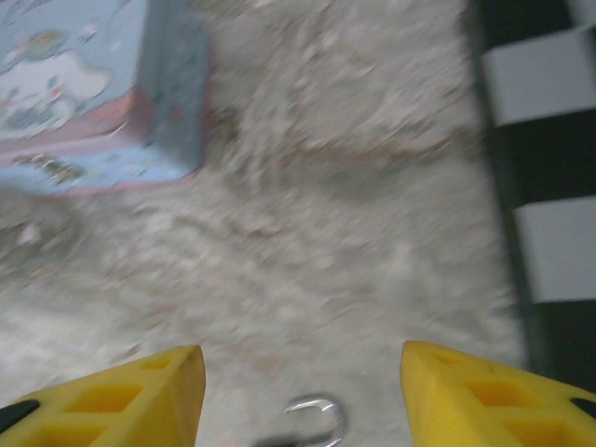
To bring the tool in line with the checkered board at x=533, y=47, nudge it right.
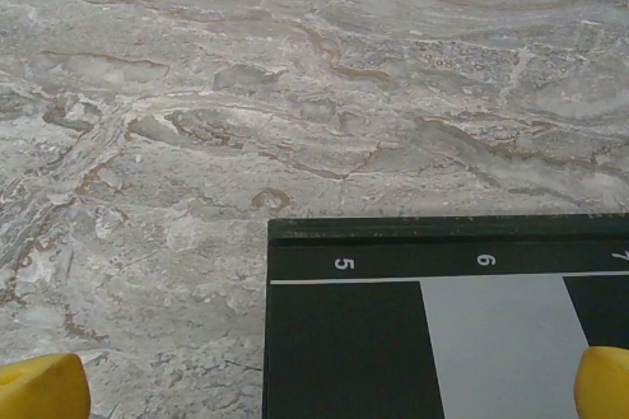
To bring the tool in line with the checkered board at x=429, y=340, nudge it right.
